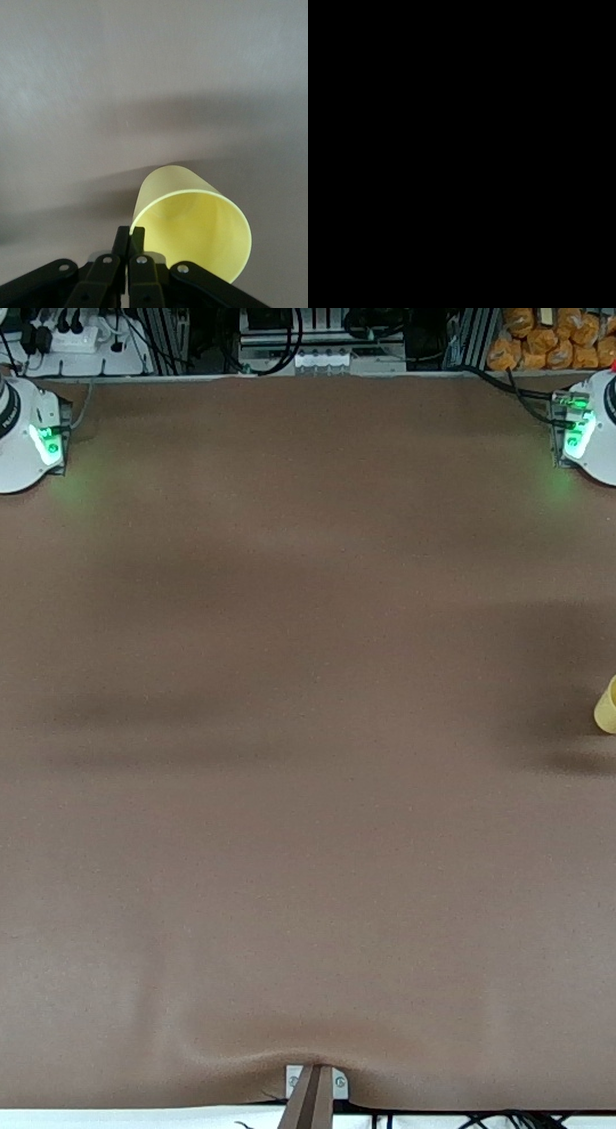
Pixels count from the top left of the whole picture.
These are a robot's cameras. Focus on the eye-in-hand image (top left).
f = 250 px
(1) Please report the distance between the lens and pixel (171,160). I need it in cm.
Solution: 22.8
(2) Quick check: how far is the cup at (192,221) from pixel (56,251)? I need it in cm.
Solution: 13.3
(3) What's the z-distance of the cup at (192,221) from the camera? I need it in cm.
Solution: 22.3
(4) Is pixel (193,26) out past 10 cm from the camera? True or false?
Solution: True
